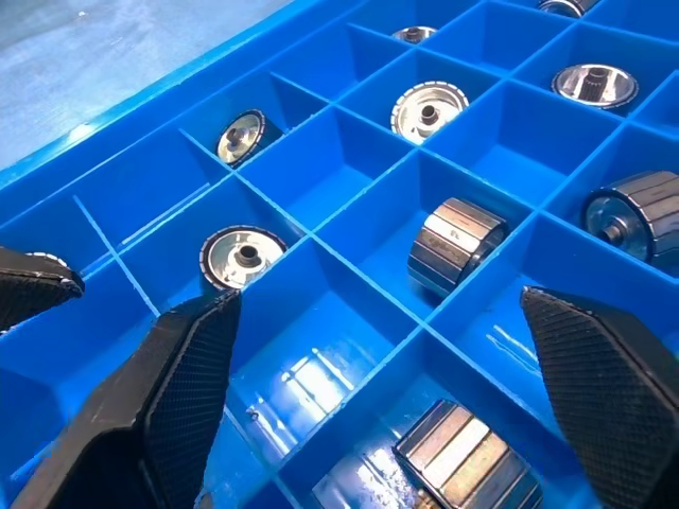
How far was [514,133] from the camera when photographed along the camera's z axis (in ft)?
0.642

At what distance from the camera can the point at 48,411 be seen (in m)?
0.157

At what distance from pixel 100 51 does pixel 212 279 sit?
1.071ft

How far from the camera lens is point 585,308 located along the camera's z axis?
80 millimetres

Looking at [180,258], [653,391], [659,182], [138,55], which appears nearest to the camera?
[653,391]

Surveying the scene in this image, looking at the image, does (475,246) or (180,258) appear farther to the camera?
(180,258)

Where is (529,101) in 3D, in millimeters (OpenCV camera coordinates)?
(85, -66, 180)

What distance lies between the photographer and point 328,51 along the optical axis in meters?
0.229

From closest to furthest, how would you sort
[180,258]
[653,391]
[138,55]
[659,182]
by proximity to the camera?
[653,391]
[659,182]
[180,258]
[138,55]

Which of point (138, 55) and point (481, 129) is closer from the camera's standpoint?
point (481, 129)

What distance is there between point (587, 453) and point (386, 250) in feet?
0.388

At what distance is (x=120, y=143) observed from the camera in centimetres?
18.2

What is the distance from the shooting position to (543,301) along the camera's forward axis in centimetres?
9.4

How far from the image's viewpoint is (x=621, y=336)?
7.0cm

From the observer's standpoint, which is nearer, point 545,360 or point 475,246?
point 545,360

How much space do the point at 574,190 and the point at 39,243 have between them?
0.712ft

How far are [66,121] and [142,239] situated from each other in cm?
21.9

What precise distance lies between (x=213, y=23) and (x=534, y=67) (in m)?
0.283

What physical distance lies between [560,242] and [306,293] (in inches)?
3.70

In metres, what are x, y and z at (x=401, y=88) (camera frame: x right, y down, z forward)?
(0.035, -0.084, 0.213)

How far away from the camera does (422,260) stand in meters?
0.152

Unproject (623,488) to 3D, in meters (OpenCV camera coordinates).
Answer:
(0.047, 0.038, 0.067)

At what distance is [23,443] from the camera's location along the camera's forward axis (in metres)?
0.138
